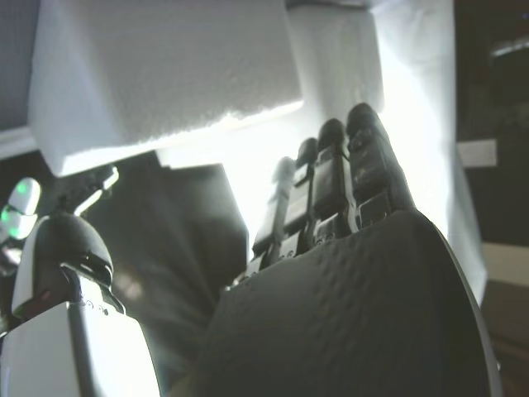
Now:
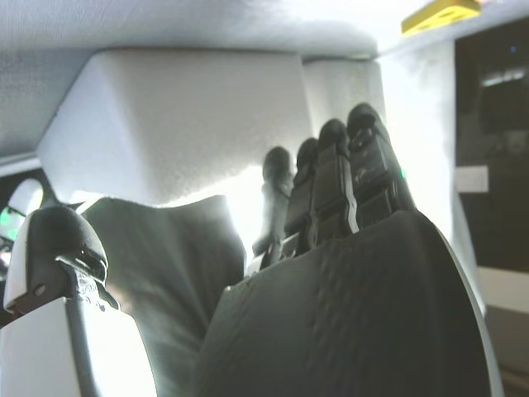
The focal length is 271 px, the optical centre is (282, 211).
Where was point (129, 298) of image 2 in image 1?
[137, 279]
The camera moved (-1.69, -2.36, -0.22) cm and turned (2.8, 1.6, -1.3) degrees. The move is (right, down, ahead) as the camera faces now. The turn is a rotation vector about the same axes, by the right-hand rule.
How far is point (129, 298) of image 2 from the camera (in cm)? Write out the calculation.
In image 1: (137, 279)
Lens distortion: small
Corrected for the turn = (137, 279) rotated by (-2.8, -1.6, 1.3) degrees = (123, 291)
Parallax in y = 291 - 298 = -7 px, too small to triangulate
Estimated depth ≈ 85.6 cm
